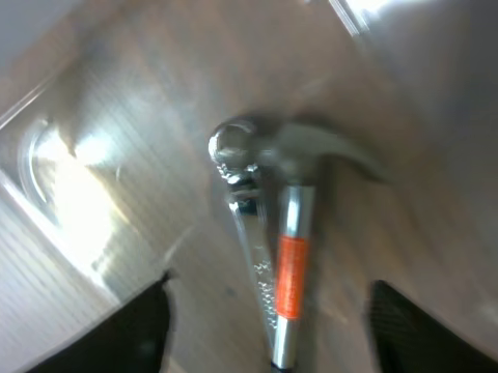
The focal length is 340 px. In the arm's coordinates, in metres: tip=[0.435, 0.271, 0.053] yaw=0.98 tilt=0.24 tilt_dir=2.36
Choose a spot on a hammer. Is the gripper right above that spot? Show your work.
Hammer: pixel (295, 150)
Spot straight below the gripper: (262, 241)
Gap right in the image ≈ 0.012 m
Gap up in the image ≈ 0.041 m
Image right, in the arm's axes = (cos(yaw), sin(yaw)) = (cos(0.98), sin(0.98)) = (0.557, 0.830)
Image up, in the arm's axes = (-sin(yaw), cos(yaw)) = (-0.830, 0.557)
Move = gap right × image right + gap up × image up = 0.012 × (0.557, 0.830) + 0.041 × (-0.830, 0.557) = (-0.027, 0.033) m
New position = tip + move = (0.435, 0.271) + (-0.027, 0.033) = (0.408, 0.304) m
Distance to move = √((-0.027)² + 0.033²) = 0.043 m
Lined up (within 0.02 m)? 0.043 ≥ 0.02, so no
